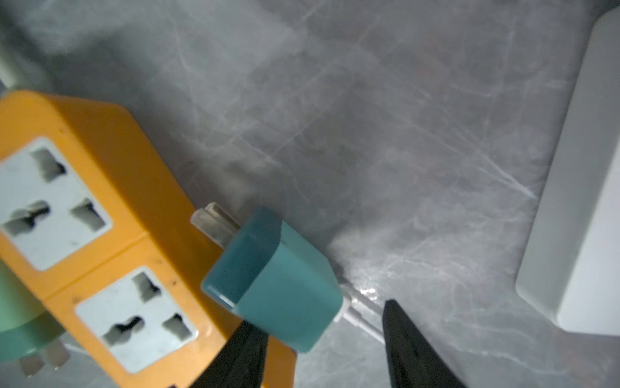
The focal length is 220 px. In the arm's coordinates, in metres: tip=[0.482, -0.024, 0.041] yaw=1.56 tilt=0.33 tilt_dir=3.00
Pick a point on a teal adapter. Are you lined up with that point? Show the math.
Teal adapter: pixel (278, 282)
Where the gripper would land: (319, 282)
Error right in the image ≈ -0.016 m
Error up in the image ≈ 0.022 m
Image right, in the arm's axes = (cos(yaw), sin(yaw)) = (cos(1.56), sin(1.56)) = (0.011, 1.000)
Image up, in the arm's axes = (-sin(yaw), cos(yaw)) = (-1.000, 0.011)
Move = error right · image right + error up · image up = -0.016 · (0.011, 1.000) + 0.022 · (-1.000, 0.011) = (-0.022, -0.016) m
Target = tip + move = (0.482, -0.024) + (-0.022, -0.016) = (0.460, -0.040) m
Distance to move = √((-0.022)² + (-0.016)²) = 0.027 m
Lined up (within 0.02 m)? 0.027 ≥ 0.02, so no
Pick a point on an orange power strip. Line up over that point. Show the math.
Orange power strip: pixel (84, 219)
Where the gripper would land: (319, 282)
Error right in the image ≈ -0.084 m
Error up in the image ≈ 0.043 m
Image right, in the arm's axes = (cos(yaw), sin(yaw)) = (cos(1.56), sin(1.56)) = (0.011, 1.000)
Image up, in the arm's axes = (-sin(yaw), cos(yaw)) = (-1.000, 0.011)
Move = error right · image right + error up · image up = -0.084 · (0.011, 1.000) + 0.043 · (-1.000, 0.011) = (-0.044, -0.084) m
Target = tip + move = (0.482, -0.024) + (-0.044, -0.084) = (0.438, -0.108) m
Distance to move = √((-0.044)² + (-0.084)²) = 0.095 m
Already lined up (within 0.02 m)? 0.095 ≥ 0.02, so no
